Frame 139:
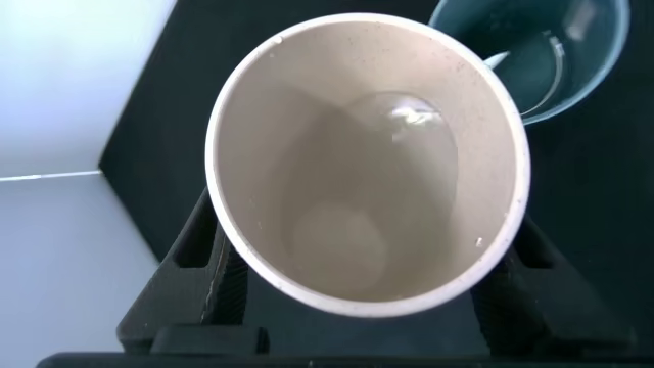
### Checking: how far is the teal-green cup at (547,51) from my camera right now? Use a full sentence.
The estimated depth of the teal-green cup at (547,51) from the camera is 8.0 inches.

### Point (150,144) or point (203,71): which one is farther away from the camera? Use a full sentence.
Of the pair point (150,144) and point (203,71), the one farther out is point (150,144).

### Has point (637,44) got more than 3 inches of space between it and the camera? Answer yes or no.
yes

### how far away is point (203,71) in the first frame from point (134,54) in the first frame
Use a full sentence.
From point (134,54) in the first frame to point (203,71) in the first frame it is 4.4 inches.

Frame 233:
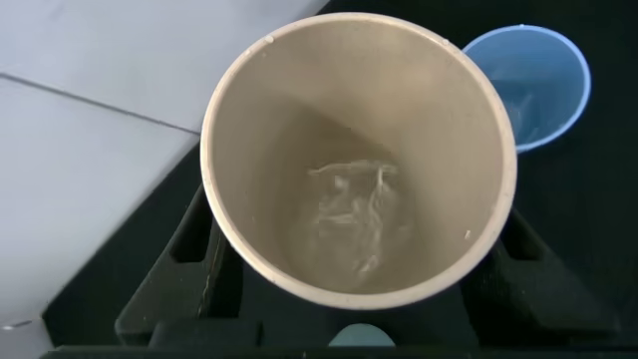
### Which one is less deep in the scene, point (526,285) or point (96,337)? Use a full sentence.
Depth-wise, of point (526,285) and point (96,337), the nearer is point (526,285).

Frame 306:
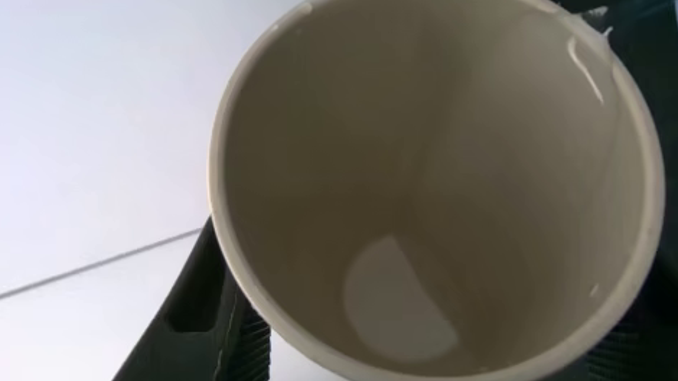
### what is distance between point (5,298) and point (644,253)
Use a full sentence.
The distance from point (5,298) to point (644,253) is 17.6 inches.

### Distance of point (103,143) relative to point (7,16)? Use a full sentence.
A straight line from point (7,16) to point (103,143) would be 3.6 inches long.

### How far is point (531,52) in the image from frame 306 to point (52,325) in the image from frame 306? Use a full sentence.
The distance from point (531,52) in the image from frame 306 to point (52,325) in the image from frame 306 is 17.5 inches.

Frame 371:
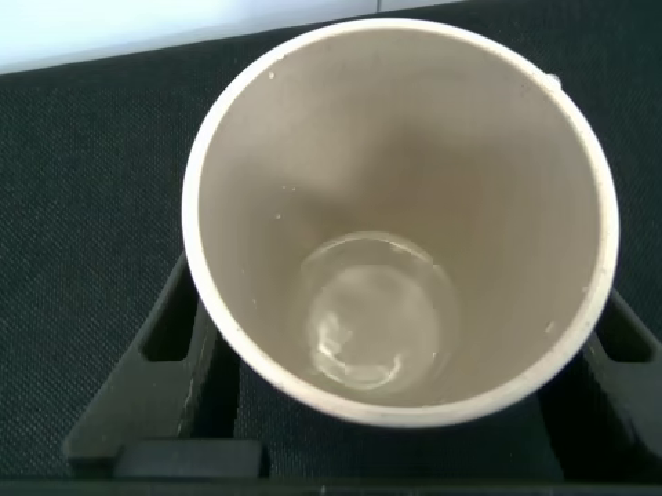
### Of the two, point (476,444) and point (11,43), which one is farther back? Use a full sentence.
Of point (476,444) and point (11,43), the camera is farther from point (11,43).

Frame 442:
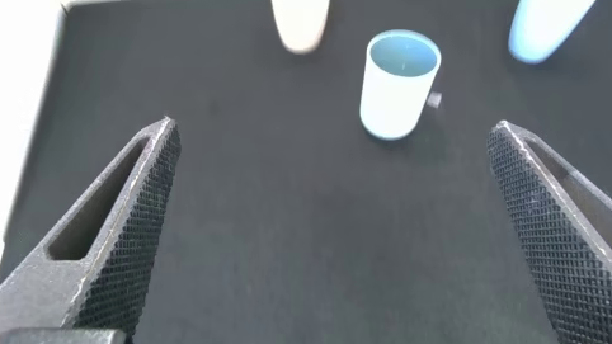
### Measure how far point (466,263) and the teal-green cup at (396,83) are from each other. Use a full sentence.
The distance from point (466,263) to the teal-green cup at (396,83) is 7.0 inches.

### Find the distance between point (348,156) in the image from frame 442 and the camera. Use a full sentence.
The distance from the camera to point (348,156) in the image from frame 442 is 17.8 inches.

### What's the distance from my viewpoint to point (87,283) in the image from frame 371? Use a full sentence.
The camera sees point (87,283) in the image from frame 371 at a depth of 7.1 inches.

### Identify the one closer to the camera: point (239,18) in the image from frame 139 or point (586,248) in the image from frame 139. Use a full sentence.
Of point (586,248) in the image from frame 139 and point (239,18) in the image from frame 139, the one nearer the lens is point (586,248) in the image from frame 139.

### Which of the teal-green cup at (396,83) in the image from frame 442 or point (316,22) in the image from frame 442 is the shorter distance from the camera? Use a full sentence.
Of the teal-green cup at (396,83) in the image from frame 442 and point (316,22) in the image from frame 442, the camera is closer to the teal-green cup at (396,83) in the image from frame 442.

